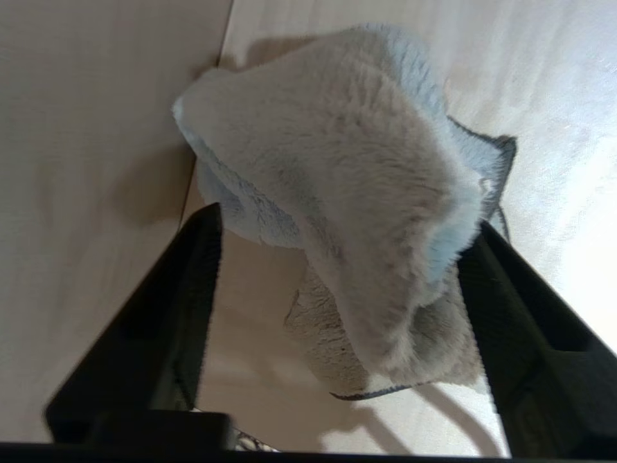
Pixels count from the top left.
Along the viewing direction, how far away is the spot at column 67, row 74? 11.5 cm
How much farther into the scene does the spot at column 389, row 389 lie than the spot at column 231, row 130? 6.7 cm
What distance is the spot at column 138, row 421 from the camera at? 6.0 cm
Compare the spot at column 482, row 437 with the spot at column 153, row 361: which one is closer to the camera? the spot at column 153, row 361
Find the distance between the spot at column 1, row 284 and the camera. 11.9 cm
